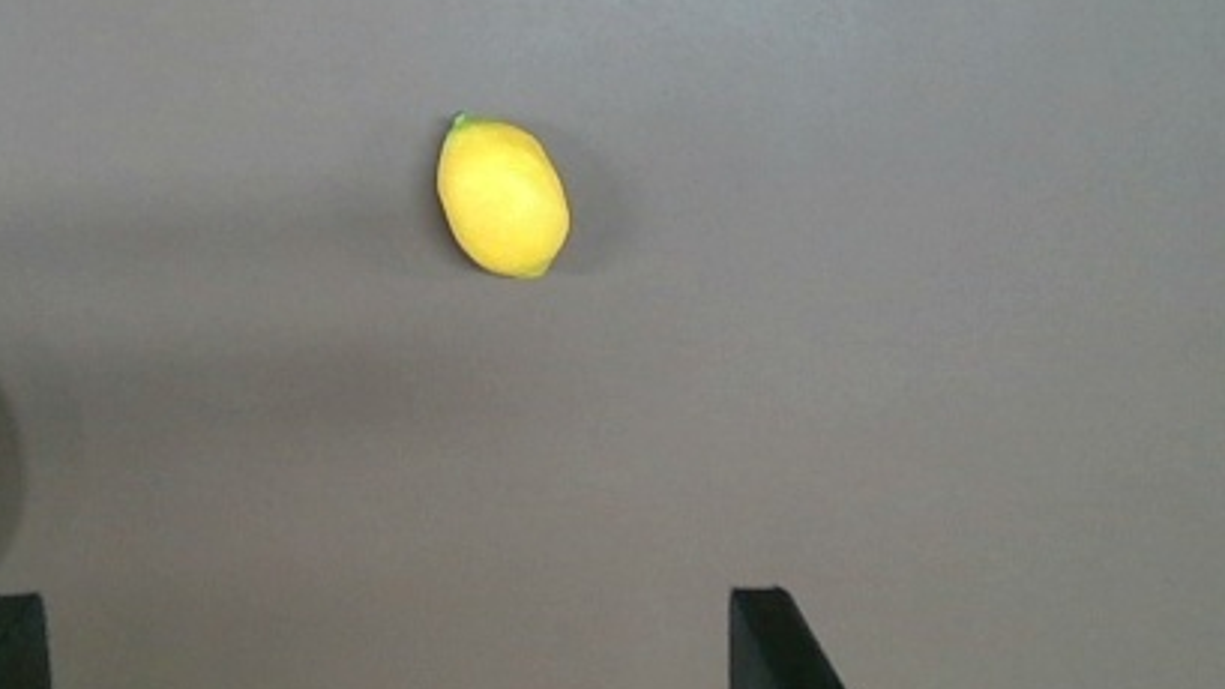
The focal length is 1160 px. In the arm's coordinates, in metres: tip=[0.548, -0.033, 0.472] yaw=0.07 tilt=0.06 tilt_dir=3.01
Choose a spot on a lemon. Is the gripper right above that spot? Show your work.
Lemon: at (504, 202)
Going straight down, the gripper lands at: (485, 216)
Gap right in the image ≈ 0.010 m
Gap up in the image ≈ 0.007 m
Image right, in the arm's axes = (cos(yaw), sin(yaw)) = (cos(0.07), sin(0.07)) = (0.998, 0.070)
Image up, in the arm's axes = (-sin(yaw), cos(yaw)) = (-0.070, 0.998)
Move = gap right × image right + gap up × image up = 0.010 × (0.998, 0.070) + 0.007 × (-0.070, 0.998) = (0.009, 0.008) m
Target = tip + move = (0.548, -0.033) + (0.009, 0.008) = (0.557, -0.025) m
Distance to move = √(0.009² + 0.008²) = 0.012 m
Lined up (within 0.02 m)? 0.012 < 0.02, so yes
